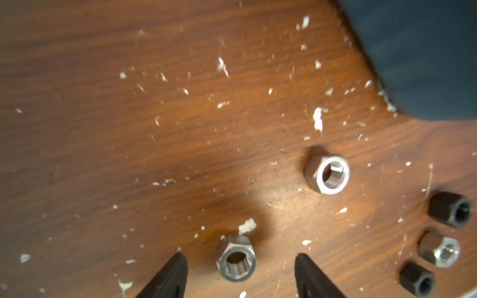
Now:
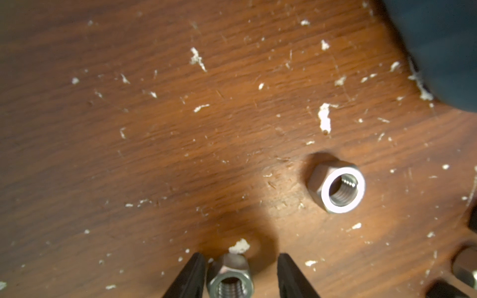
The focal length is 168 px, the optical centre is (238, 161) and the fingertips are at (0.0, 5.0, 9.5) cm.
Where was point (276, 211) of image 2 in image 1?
[279, 194]
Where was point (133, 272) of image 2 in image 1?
[152, 247]
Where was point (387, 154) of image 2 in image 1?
[364, 150]
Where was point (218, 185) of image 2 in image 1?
[232, 169]
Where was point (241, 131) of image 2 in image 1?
[253, 126]
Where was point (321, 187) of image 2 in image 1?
[316, 172]
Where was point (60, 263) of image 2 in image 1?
[86, 236]
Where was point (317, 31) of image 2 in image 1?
[312, 54]
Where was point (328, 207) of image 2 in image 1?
[321, 189]
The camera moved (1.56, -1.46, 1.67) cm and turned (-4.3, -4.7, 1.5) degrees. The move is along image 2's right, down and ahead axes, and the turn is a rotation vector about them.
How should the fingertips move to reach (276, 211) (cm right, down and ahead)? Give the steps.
Same point in image 1: (279, 194)
Lens distortion: small
Corrected for the turn = (279, 194) rotated by (4.3, 4.7, -1.5) degrees = (294, 180)
Shift in y = 180 − 211 = -31 px
Pixels from centre = 180 − 161 = 19 px
Depth = (focal length × move down − pixels from centre × move ahead) ÷ shift = (168 × (-1.46) − 19 × 1.67) ÷ (-31) = (-245.28 − 31.73) ÷ (-31) = -277.01 ÷ (-31) = 8.9 cm
Right of the camera ≈ 2.0 cm
Down from the camera ≈ 2.5 cm
From the fingertips = (right, down, depth) − fingertips = (2.0, 2.5, 8.9) − (0.0, 5.0, 9.5) = (2.0, -2.5, -0.6) cm
If I closed now, would that point be between the fingertips? no
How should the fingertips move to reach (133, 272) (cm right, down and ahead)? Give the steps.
Same point in image 1: (152, 247)
Lens distortion: small
Corrected for the turn = (152, 247) rotated by (4.3, 4.7, -1.5) degrees = (173, 231)
Shift in y = 231 − 272 = -41 px
Pixels from centre = 231 − 161 = 70 px
Depth = (focal length × move down − pixels from centre × move ahead) ÷ shift = (168 × (-1.46) − 70 × 1.67) ÷ (-41) = (-245.28 − 116.9) ÷ (-41) = -362.18 ÷ (-41) = 8.8 cm
Right of the camera ≈ -5.6 cm
Down from the camera ≈ 5.4 cm
From the fingertips = (right, down, depth) − fingertips = (-5.6, 5.4, 8.8) − (0.0, 5.0, 9.5) = (-5.6, 0.4, -0.7) cm
If I closed now, would that point be between the fingertips? no
